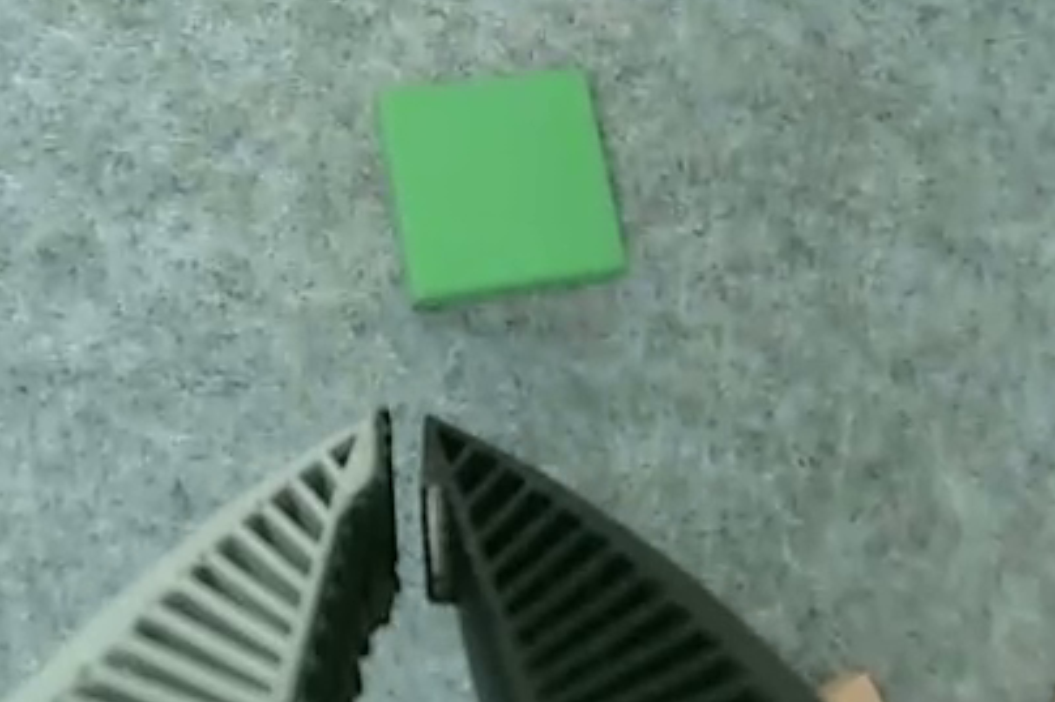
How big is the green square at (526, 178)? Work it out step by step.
Real size ≈ 3.3 cm
Endpoints: (393, 199), (610, 165)
Size in the image = √((610 - 393)² + (199 - 165)²) = 220 px
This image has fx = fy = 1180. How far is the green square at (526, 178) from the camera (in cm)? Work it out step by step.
Depth = focal length · real size / size in the image = 1180 · 3.3 / 220 = 17.7 cm
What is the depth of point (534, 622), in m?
0.097
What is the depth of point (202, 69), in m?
0.174
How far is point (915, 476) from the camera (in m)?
0.192
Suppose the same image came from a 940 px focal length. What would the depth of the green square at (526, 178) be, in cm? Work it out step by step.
Depth = focal length · real size / size in the image = 940 · 3.3 / 220 = 14.1 cm
